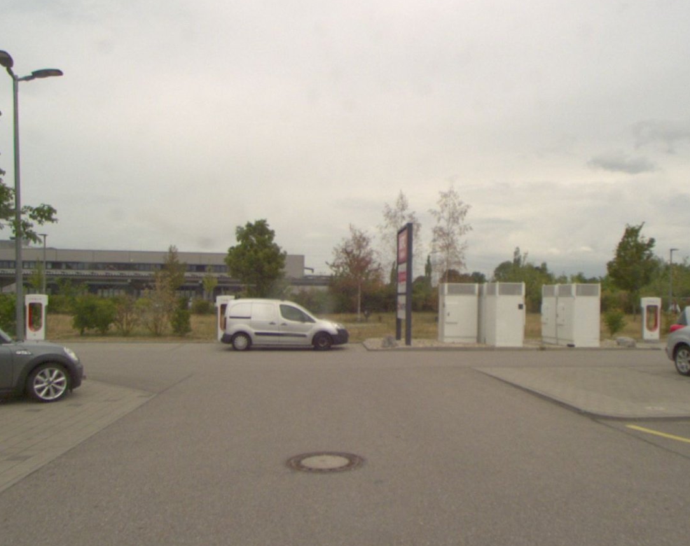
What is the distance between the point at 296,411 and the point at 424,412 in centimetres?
190

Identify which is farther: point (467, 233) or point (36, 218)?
point (467, 233)

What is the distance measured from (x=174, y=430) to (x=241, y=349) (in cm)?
1193

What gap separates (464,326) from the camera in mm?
21697

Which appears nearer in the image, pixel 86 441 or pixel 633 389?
pixel 86 441

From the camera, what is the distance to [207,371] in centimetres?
1361

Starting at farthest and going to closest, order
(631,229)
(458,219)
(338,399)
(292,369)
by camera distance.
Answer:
(458,219) → (631,229) → (292,369) → (338,399)

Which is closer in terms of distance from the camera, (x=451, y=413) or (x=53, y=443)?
(x=53, y=443)

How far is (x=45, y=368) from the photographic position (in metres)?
8.73

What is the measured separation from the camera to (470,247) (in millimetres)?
39036

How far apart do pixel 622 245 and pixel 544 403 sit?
27732mm

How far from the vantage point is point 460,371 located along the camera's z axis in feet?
43.1

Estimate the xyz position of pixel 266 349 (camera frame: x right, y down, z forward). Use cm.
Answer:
(-279, 280, 2093)

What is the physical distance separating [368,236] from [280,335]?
20718mm

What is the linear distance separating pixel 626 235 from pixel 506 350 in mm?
16862

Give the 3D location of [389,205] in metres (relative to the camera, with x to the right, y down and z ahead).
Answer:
(3.30, -4.73, 41.87)

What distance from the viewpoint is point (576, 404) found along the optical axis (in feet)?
28.4

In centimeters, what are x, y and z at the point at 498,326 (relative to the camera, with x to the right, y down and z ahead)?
(541, 191, 2005)

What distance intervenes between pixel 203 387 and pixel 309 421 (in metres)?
3.86

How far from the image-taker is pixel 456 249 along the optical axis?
131 feet

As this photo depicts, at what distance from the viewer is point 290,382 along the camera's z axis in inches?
457

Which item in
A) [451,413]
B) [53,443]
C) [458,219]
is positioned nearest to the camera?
[53,443]

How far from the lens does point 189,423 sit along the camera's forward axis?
7878 millimetres
